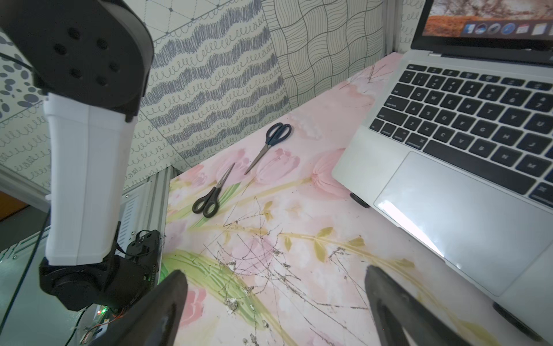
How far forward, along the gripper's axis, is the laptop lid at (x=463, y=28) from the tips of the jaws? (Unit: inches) 8.9in
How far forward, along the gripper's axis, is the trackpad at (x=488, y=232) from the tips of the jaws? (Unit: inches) 3.5in
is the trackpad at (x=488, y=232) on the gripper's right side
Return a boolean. true
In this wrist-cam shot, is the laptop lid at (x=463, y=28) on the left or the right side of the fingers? right
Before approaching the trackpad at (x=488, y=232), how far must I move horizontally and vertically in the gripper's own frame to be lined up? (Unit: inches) right: 8.7in, down: 2.2in
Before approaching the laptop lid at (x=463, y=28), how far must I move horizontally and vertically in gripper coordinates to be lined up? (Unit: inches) right: 9.2in, up: 5.0in
